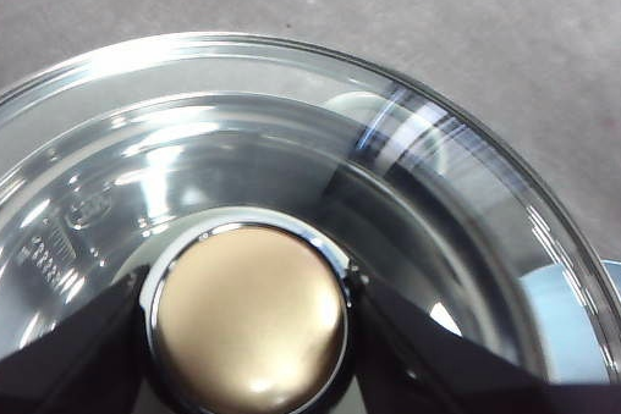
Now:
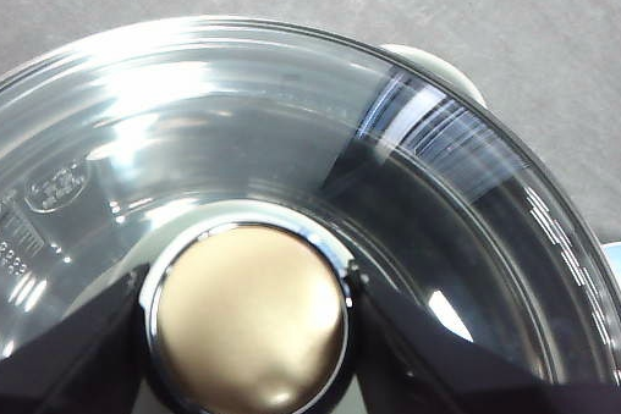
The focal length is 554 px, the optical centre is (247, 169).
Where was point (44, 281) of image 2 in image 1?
[83, 276]
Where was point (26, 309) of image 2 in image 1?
[69, 298]
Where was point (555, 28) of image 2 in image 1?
[520, 73]
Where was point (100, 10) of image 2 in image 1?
hidden
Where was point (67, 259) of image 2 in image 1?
[102, 259]
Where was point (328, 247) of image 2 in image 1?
moved
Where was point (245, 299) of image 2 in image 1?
moved
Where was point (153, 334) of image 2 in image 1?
moved
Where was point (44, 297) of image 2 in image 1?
[83, 289]
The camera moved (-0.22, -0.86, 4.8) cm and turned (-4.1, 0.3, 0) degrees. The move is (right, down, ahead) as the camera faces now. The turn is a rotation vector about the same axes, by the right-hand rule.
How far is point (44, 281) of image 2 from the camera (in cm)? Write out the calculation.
Match in image 1: (83, 276)
Lens distortion: small
Corrected for the turn = (83, 276) rotated by (4.1, -0.3, 0) degrees = (82, 236)
Disparity in y = 236 − 281 = -45 px
Pixels from centre = 236 − 169 = 67 px
Depth = (focal length × move down − pixels from centre × move ahead) / disparity = (554 × (-0.86) − 67 × 4.8) / (-45) = (-476.44 − 321.6) / (-45) = -798.04 / (-45) = 17.7 cm
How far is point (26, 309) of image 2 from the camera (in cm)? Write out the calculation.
Match in image 1: (69, 298)
Lens distortion: small
Corrected for the turn = (69, 298) rotated by (4.1, -0.3, 0) degrees = (68, 257)
Disparity in y = 257 − 309 = -52 px
Pixels from centre = 257 − 169 = 88 px
Depth = (focal length × move down − pixels from centre × move ahead) / disparity = (554 × (-0.86) − 88 × 4.8) / (-52) = (-476.44 − 422.4) / (-52) = -898.84 / (-52) = 17.3 cm
